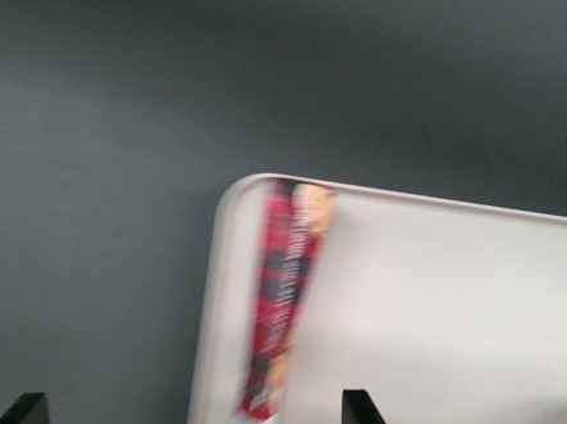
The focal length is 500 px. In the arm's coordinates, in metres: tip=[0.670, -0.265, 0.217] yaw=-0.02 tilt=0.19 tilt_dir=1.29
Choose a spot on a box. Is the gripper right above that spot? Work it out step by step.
Box: pixel (284, 291)
Where the gripper would land: (197, 309)
Offset right in the image ≈ 0.058 m
Offset up in the image ≈ 0.017 m
Image right, in the arm's axes = (cos(yaw), sin(yaw)) = (cos(-0.02), sin(-0.02)) = (1.000, -0.020)
Image up, in the arm's axes = (-sin(yaw), cos(yaw)) = (0.020, 1.000)
Move = offset right × image right + offset up × image up = 0.058 × (1.000, -0.020) + 0.017 × (0.020, 1.000) = (0.058, 0.016) m
Goal = tip + move = (0.670, -0.265) + (0.058, 0.016) = (0.728, -0.249) m
Length of the move = √(0.058² + 0.016²) = 0.060 m
Lined up (within 0.02 m)? 0.060 ≥ 0.02, so no
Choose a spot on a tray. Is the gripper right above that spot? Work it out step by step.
Tray: pixel (458, 344)
Where the gripper would land: (197, 309)
Offset right in the image ≈ 0.200 m
Offset up in the image ≈ -0.030 m
Image right, in the arm's axes = (cos(yaw), sin(yaw)) = (cos(-0.02), sin(-0.02)) = (1.000, -0.020)
Image up, in the arm's axes = (-sin(yaw), cos(yaw)) = (0.020, 1.000)
Move = offset right × image right + offset up × image up = 0.200 × (1.000, -0.020) + (-0.030) × (0.020, 1.000) = (0.199, -0.034) m
Goal = tip + move = (0.670, -0.265) + (0.199, -0.034) = (0.869, -0.299) m
Length of the move = √(0.199² + (-0.034)²) = 0.202 m
Lined up (within 0.02 m)? 0.202 ≥ 0.02, so no
